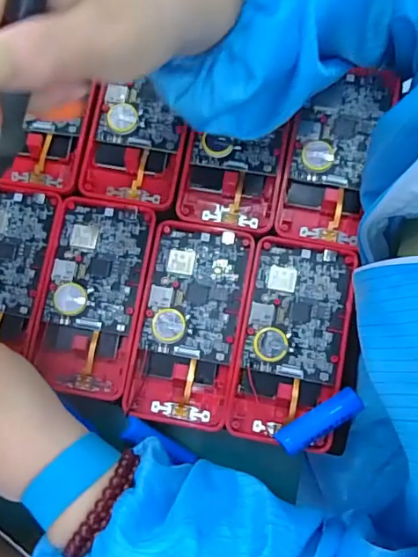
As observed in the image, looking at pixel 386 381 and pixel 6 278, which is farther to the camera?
pixel 6 278

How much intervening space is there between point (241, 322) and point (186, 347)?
3.7cm

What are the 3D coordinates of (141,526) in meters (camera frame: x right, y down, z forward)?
(-0.029, 0.106, 0.208)

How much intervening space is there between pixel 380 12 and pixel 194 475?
27.7 cm

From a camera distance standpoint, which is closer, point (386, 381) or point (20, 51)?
point (20, 51)

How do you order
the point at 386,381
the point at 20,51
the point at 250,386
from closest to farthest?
the point at 20,51
the point at 386,381
the point at 250,386

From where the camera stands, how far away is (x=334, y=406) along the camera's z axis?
283 mm

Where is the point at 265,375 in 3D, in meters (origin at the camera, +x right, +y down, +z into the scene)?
(0.033, 0.059, 0.305)

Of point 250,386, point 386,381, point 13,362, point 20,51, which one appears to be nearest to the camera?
point 20,51

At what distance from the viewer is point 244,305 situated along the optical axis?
12.30 inches

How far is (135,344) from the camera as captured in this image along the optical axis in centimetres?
30.5

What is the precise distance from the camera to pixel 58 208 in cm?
32.3

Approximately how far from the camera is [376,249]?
0.951 feet

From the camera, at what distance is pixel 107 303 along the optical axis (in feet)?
1.02

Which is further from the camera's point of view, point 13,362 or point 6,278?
point 6,278

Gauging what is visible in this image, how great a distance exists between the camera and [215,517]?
23.3 cm

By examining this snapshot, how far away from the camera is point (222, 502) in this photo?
0.24 m

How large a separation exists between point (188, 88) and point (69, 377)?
183 mm

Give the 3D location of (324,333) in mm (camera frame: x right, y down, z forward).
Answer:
(69, 34, 309)

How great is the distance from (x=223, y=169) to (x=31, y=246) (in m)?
0.13

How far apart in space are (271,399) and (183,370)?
56 mm

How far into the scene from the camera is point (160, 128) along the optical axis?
1.105 feet

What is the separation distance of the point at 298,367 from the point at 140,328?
9.9 cm
